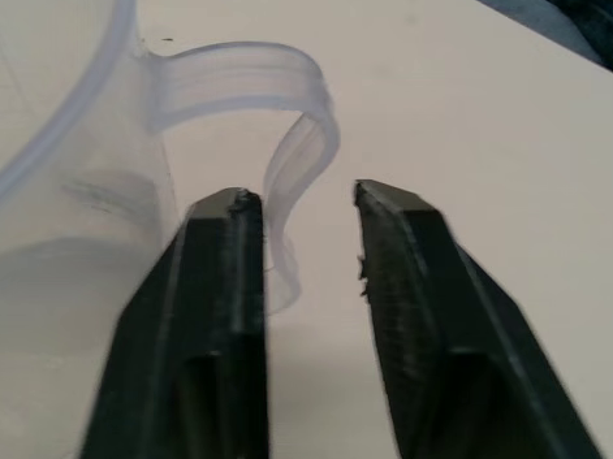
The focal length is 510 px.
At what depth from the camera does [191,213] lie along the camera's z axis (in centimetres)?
7.5

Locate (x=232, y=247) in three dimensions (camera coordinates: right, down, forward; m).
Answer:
(-0.010, 0.002, 0.070)

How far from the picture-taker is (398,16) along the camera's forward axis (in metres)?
0.218

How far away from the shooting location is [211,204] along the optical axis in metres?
0.080

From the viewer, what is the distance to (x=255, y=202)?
0.085 metres

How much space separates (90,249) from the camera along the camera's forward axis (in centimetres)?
12.2

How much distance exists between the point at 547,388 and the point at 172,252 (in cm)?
4.9

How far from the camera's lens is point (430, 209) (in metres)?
0.077

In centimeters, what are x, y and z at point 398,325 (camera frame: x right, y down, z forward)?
(1.3, 1.3, 7.2)

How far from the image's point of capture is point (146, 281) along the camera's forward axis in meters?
0.066

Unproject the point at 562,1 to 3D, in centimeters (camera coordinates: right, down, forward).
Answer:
(22.9, -20.4, 45.3)

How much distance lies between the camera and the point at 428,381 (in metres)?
0.063

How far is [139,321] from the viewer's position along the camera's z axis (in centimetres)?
6.3
